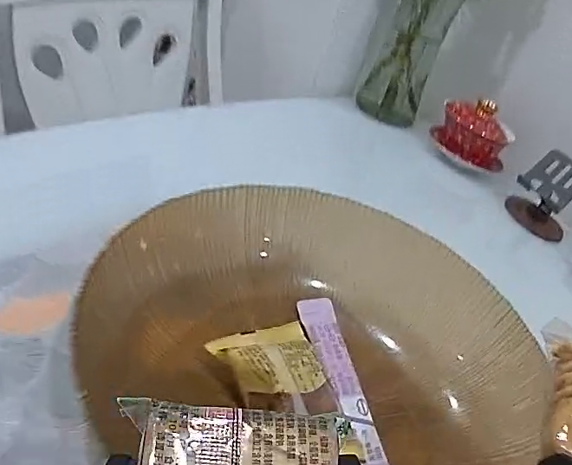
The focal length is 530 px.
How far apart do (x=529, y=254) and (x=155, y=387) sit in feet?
1.616

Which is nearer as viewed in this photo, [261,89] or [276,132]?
[276,132]

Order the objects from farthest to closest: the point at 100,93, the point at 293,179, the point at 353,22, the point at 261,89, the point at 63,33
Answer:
the point at 261,89, the point at 353,22, the point at 100,93, the point at 63,33, the point at 293,179

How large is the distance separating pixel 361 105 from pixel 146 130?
0.371 meters

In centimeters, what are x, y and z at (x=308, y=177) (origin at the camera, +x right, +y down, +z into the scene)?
(2.4, -5.8, 56.4)

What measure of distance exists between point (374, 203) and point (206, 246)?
0.279 meters

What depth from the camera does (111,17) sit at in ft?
2.105

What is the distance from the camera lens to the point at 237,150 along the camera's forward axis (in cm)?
57.0

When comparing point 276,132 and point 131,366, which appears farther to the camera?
point 276,132

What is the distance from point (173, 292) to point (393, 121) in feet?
1.879

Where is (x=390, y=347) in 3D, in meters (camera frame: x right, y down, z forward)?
(0.072, 0.077, 0.354)

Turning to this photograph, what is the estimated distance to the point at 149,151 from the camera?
516mm

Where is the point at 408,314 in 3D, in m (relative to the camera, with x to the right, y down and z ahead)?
(0.085, 0.054, 0.357)

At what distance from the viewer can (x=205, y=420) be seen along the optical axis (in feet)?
0.360

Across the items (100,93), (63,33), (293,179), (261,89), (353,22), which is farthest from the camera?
(261,89)

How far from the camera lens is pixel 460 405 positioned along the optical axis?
0.317 meters

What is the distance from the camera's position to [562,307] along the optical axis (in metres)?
0.520

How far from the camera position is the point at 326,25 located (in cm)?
72.6

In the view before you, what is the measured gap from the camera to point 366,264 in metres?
0.365

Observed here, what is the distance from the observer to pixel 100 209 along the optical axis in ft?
1.366

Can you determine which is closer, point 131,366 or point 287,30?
point 131,366

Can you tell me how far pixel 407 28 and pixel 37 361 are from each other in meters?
0.675
